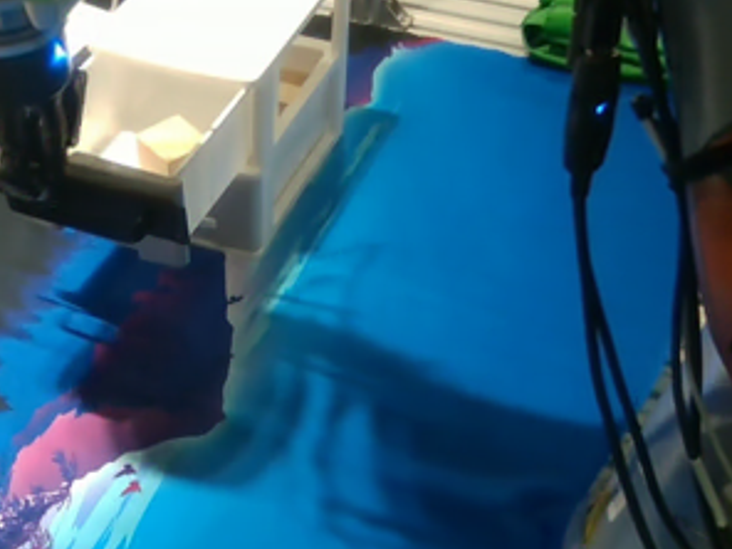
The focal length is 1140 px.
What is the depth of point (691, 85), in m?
0.502
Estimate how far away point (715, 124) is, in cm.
49.4
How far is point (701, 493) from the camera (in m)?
0.663
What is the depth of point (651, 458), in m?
0.692
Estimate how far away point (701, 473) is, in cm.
66.5
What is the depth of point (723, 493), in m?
0.656
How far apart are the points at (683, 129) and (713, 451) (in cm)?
22.7
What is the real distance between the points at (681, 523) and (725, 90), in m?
0.282
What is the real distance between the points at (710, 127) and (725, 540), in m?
0.266
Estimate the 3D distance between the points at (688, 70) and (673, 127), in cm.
3.1
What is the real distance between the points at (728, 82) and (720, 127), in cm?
1.9
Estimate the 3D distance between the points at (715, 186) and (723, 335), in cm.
6.8
